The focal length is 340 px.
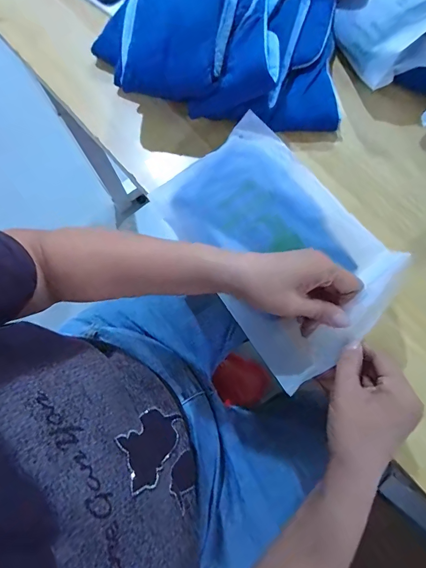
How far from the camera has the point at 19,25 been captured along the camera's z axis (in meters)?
0.509

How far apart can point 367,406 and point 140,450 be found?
0.586ft

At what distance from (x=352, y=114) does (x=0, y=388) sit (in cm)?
47.0

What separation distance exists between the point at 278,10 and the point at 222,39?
0.083m

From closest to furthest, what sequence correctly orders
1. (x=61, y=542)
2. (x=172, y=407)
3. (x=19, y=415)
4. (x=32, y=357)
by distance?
(x=61, y=542) → (x=19, y=415) → (x=32, y=357) → (x=172, y=407)

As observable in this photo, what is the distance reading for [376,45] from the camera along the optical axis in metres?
0.397

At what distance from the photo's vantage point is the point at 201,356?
516mm

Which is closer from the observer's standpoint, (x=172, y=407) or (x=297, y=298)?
(x=297, y=298)

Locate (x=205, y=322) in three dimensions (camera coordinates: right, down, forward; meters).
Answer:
(-0.011, 0.056, 0.518)

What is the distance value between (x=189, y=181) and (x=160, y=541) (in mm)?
325

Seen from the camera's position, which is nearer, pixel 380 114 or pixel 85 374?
pixel 85 374

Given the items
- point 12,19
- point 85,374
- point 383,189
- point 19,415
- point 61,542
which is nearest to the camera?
point 61,542

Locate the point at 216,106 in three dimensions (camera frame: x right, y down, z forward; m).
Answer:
(0.004, -0.216, 0.408)

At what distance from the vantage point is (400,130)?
0.428m

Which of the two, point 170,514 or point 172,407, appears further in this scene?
point 172,407

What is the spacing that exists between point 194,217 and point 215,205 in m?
0.027

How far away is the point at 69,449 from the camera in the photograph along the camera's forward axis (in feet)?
0.739

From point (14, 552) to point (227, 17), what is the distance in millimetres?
512

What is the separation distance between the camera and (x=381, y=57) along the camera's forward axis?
1.286ft

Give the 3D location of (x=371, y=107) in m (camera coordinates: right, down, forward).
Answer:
(0.207, -0.231, 0.432)

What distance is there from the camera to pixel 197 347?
50.9 centimetres

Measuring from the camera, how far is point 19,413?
0.221m

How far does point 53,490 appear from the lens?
20.3 cm
